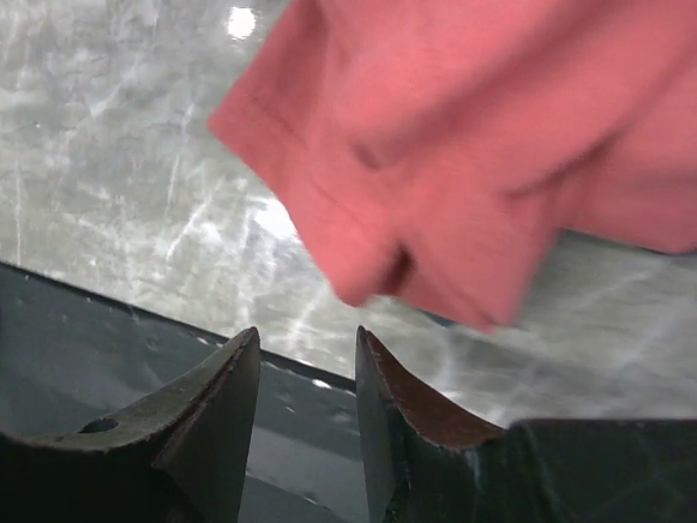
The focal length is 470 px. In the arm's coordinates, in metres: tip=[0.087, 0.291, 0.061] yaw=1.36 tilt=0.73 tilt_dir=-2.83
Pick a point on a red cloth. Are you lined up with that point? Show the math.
Red cloth: at (428, 137)
Spot straight below the gripper: (361, 301)
Gap right in the picture ≈ 0.037 m
Gap up in the picture ≈ 0.061 m
Picture right, in the arm's axes = (cos(yaw), sin(yaw)) = (cos(1.36), sin(1.36)) = (0.209, 0.978)
Picture up, in the arm's axes = (-sin(yaw), cos(yaw)) = (-0.978, 0.209)
Move = gap right × picture right + gap up × picture up = 0.037 × (0.209, 0.978) + 0.061 × (-0.978, 0.209) = (-0.052, 0.049) m
Goal = tip + move = (0.087, 0.291) + (-0.052, 0.049) = (0.035, 0.340) m
Length of the move = √((-0.052)² + 0.049²) = 0.071 m
Lined up (within 0.02 m)? 0.071 ≥ 0.02, so no
